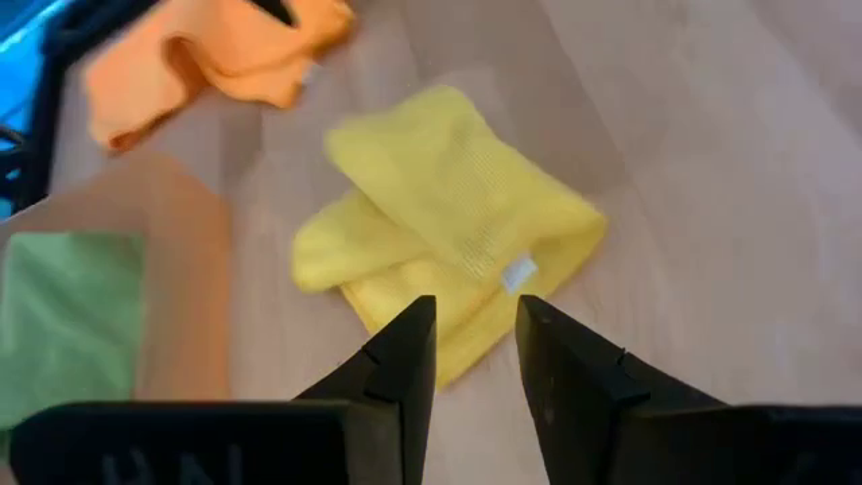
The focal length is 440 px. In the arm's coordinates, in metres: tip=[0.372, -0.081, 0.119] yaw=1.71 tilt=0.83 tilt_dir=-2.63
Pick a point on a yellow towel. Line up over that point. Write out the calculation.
Yellow towel: pixel (451, 231)
Going straight down, the gripper lands at: (551, 377)
Gap right in the picture ≈ -0.034 m
Gap up in the picture ≈ 0.066 m
Picture right, in the arm's axes = (cos(yaw), sin(yaw)) = (cos(1.71), sin(1.71)) = (-0.139, 0.990)
Picture up, in the arm's axes = (-sin(yaw), cos(yaw)) = (-0.990, -0.139)
Move = gap right × picture right + gap up × picture up = -0.034 × (-0.139, 0.990) + 0.066 × (-0.990, -0.139) = (-0.061, -0.043) m
Target = tip + move = (0.372, -0.081) + (-0.061, -0.043) = (0.311, -0.124) m
Length of the move = √((-0.061)² + (-0.043)²) = 0.075 m
Lined up to begin with (within 0.02 m)? 0.075 ≥ 0.02, so no
